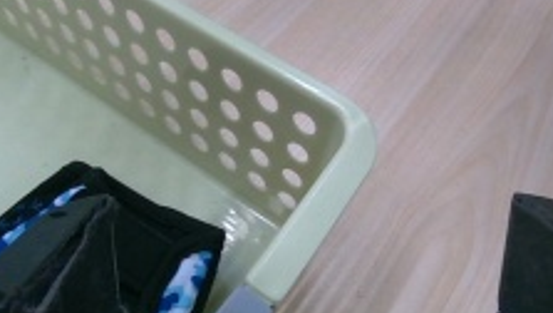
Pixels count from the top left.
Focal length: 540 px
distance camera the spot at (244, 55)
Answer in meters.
About 0.176 meters.
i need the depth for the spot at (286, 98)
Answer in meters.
About 0.176 meters.
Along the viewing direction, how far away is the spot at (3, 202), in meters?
About 0.228 meters.
